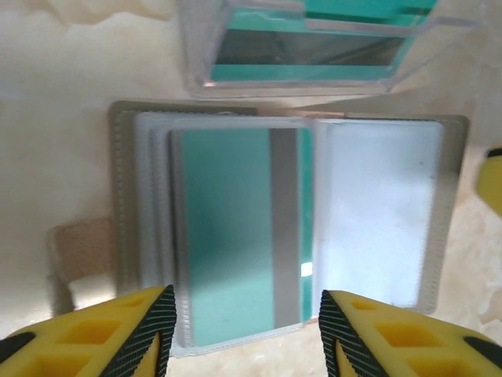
### How far to the left or right of where the gripper is pointing is the teal credit card at (x=228, y=236)? Answer in inches.
Left: 0.3 inches.

### Quick one: lateral offset from the jaws to the grey-brown card holder at (x=120, y=197)? Answer in inches.
Left: 1.9 inches.

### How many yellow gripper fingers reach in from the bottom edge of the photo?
Two

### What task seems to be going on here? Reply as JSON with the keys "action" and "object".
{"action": "handling or sorting", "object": "teal cards"}

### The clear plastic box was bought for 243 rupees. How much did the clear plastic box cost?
243 rupees

### Please estimate how far the teal credit card at (x=228, y=236) lies ahead of the gripper tips along its pointing axis. Answer in inches.
1.4 inches.

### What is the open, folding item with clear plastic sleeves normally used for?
It is used for storing and carrying cards.

### how far ahead of the gripper tips is the grey-brown card holder at (x=120, y=197) along its axis
Answer in inches.
1.4 inches.

